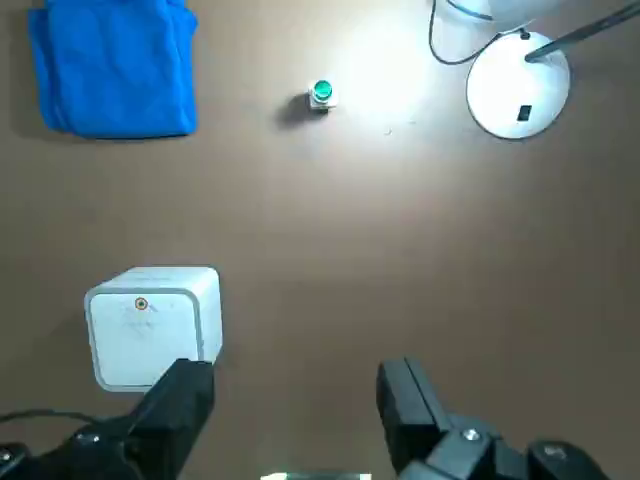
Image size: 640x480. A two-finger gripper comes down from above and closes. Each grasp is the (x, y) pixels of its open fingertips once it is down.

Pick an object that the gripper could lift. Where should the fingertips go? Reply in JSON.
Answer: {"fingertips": [[323, 76], [324, 114]]}

